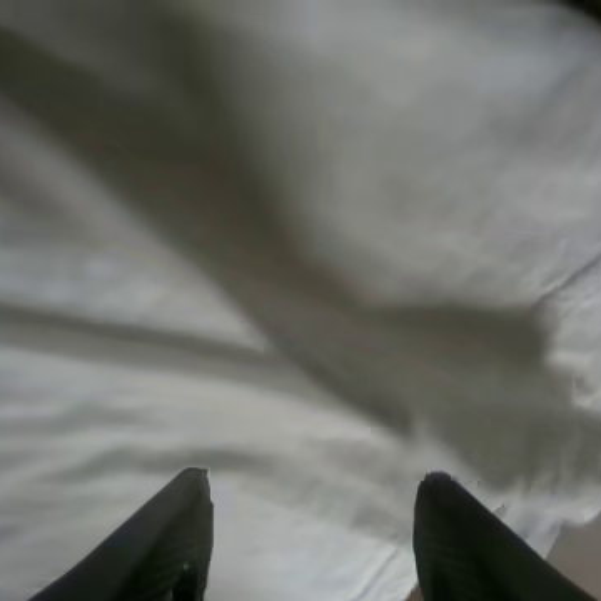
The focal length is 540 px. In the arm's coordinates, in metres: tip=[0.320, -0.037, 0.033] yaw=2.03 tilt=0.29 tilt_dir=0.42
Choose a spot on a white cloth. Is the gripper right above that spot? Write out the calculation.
White cloth: pixel (505, 194)
Where the gripper would land: (315, 322)
Error right in the image ≈ 0.037 m
Error up in the image ≈ 0.035 m
Image right, in the arm's axes = (cos(yaw), sin(yaw)) = (cos(2.03), sin(2.03)) = (-0.443, 0.896)
Image up, in the arm's axes = (-sin(yaw), cos(yaw)) = (-0.896, -0.443)
Move = error right * image right + error up * image up = 0.037 * (-0.443, 0.896) + 0.035 * (-0.896, -0.443) = (-0.048, 0.018) m
Goal = tip + move = (0.320, -0.037) + (-0.048, 0.018) = (0.272, -0.019) m
Length of the move = sqrt((-0.048)^2 + 0.018^2) = 0.051 m
Lined up (within 0.02 m)? 0.051 >= 0.02, so no
